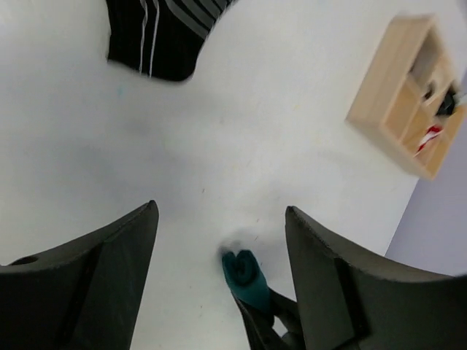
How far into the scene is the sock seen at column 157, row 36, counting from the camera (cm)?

22.4 cm.

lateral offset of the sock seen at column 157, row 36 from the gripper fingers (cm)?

Left by 5.5 cm.

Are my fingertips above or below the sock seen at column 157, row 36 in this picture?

Below.

